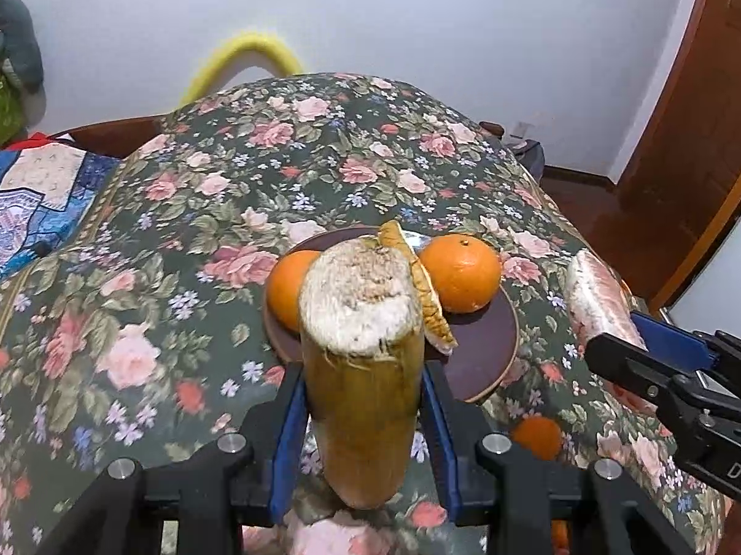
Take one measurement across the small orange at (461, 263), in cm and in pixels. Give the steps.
Actual size: about 6.2 cm
Edge pixels: (448, 234), (482, 306)
Size in pixels = sqrt((482 - 448)^2 + (306 - 234)^2) = 80 px
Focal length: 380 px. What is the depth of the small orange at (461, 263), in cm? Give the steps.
Depth = focal length * actual size / size in pixels = 380 * 6.2 / 80 = 29.4 cm
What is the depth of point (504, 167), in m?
0.57
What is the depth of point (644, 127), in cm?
163.9
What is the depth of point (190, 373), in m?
0.22
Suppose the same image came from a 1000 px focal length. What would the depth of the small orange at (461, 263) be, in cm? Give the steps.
Depth = focal length * actual size / size in pixels = 1000 * 6.2 / 80 = 77.5 cm
